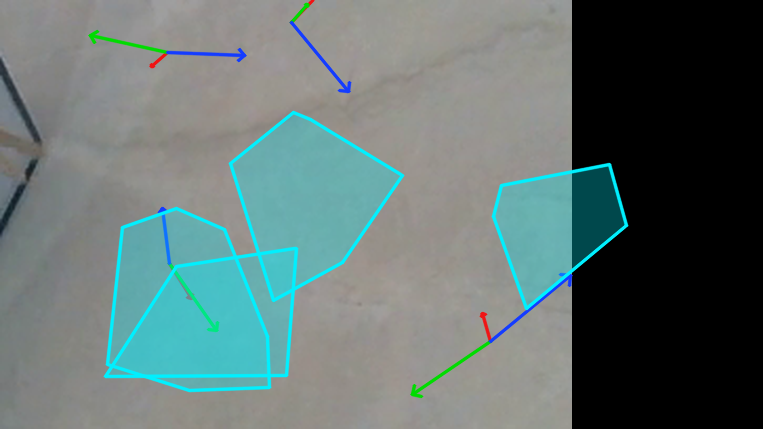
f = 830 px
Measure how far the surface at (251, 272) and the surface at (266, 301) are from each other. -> 1.3 cm.
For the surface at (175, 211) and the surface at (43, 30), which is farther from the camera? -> The surface at (43, 30).
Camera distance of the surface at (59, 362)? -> 29.5 cm.
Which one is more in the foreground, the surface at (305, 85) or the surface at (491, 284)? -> The surface at (491, 284).
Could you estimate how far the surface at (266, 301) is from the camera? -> 26.7 cm.
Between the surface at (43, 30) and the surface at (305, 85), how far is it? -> 16.0 cm.
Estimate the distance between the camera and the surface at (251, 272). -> 27.5 cm.
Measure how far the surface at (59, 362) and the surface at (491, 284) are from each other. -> 15.6 cm.
